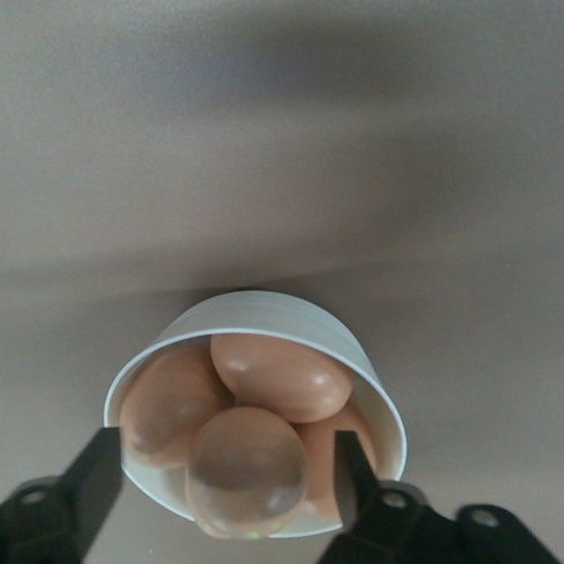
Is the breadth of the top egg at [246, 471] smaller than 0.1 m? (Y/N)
Y
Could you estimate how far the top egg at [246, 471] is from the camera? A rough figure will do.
0.15 m
